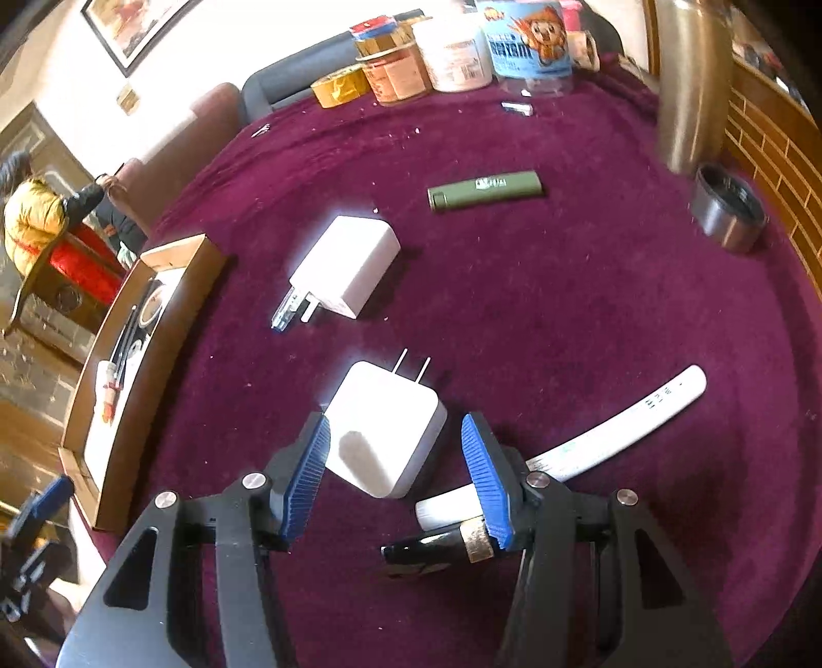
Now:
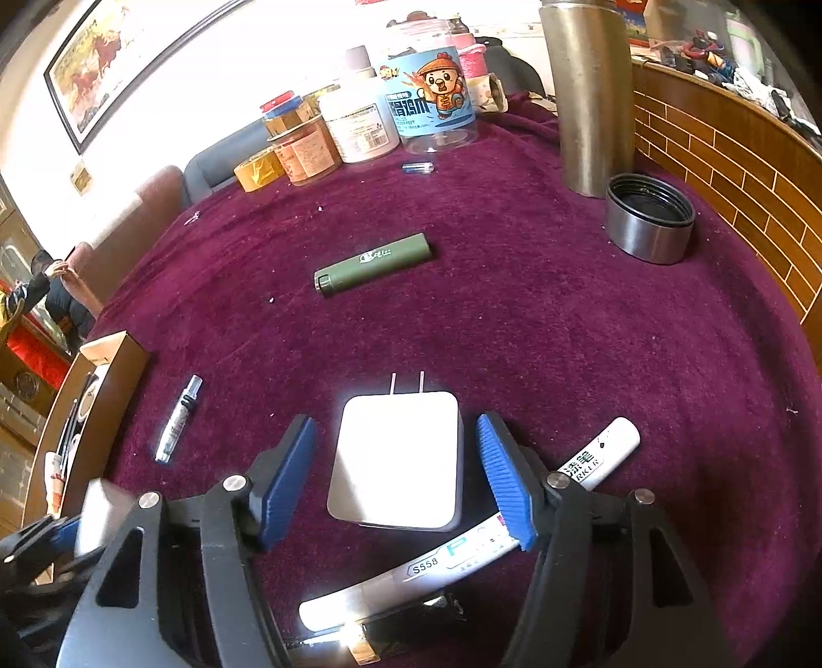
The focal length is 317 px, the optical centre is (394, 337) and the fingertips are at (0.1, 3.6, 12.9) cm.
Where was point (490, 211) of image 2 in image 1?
[591, 165]
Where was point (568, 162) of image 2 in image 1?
[662, 138]
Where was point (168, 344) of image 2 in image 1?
[249, 248]
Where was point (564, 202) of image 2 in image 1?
[656, 173]
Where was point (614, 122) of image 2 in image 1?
[709, 115]
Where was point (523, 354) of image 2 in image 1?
[620, 299]
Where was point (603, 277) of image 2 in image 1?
[684, 249]
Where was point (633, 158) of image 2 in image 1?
[719, 150]
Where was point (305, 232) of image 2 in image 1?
[403, 150]
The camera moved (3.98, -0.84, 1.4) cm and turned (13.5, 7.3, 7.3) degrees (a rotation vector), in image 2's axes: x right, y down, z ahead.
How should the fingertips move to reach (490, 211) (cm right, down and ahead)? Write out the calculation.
Same point in image 1: (591, 165)
Lens distortion: too large to triangulate
Depth by eye ≈ 21.5 cm
Right of the camera ≈ 7.1 cm
Down from the camera ≈ -9.3 cm
Offset = (right, down, depth) − fingertips = (7.1, -9.3, 21.5) − (0.1, 3.6, 12.9) = (7.0, -12.9, 8.6) cm
Between the fingers? no
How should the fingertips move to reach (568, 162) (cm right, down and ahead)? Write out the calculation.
Same point in image 1: (662, 138)
Lens distortion: too large to triangulate
Depth by eye ≈ 19.4 cm
Right of the camera ≈ 13.7 cm
Down from the camera ≈ -13.8 cm
Offset = (right, down, depth) − fingertips = (13.7, -13.8, 19.4) − (0.1, 3.6, 12.9) = (13.6, -17.4, 6.5) cm
Between the fingers? no
